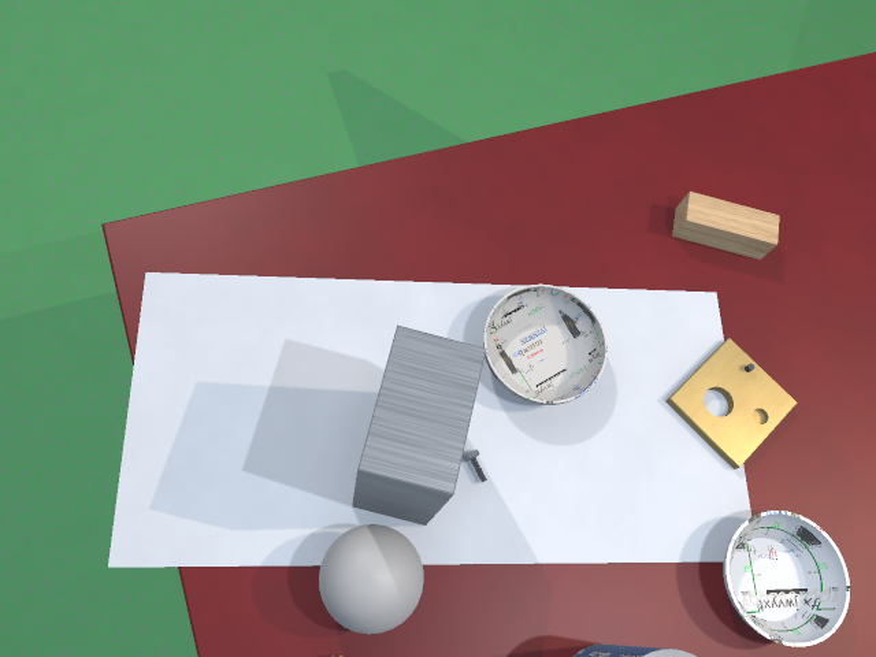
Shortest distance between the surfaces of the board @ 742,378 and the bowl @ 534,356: 6.1 centimeters
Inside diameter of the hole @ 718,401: 2.4 centimeters
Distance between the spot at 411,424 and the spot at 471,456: 14.1 centimeters
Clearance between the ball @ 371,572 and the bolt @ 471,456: 7.3 centimeters
